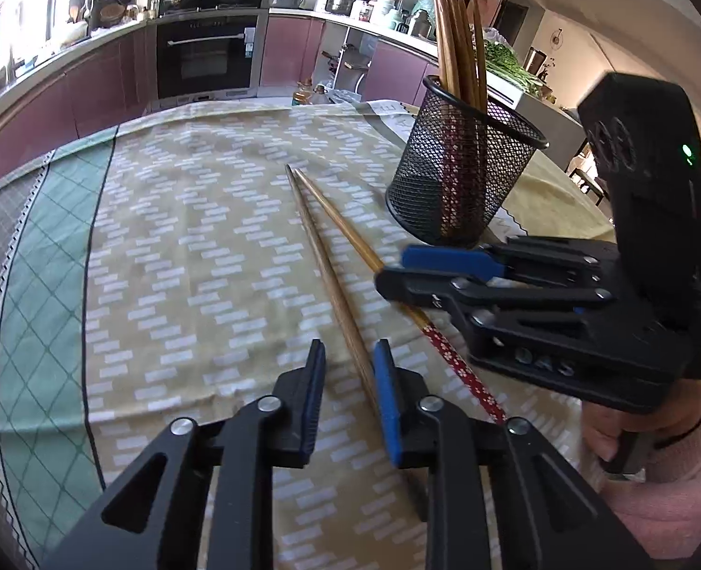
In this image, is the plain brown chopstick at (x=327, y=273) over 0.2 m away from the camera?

no

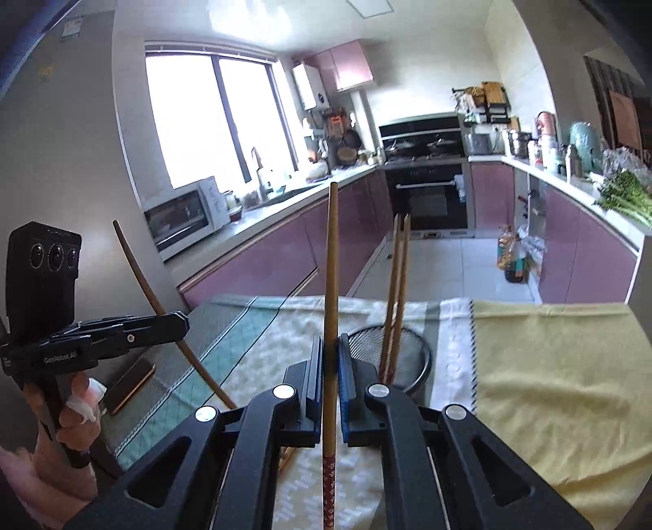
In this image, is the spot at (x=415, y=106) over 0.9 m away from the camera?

yes

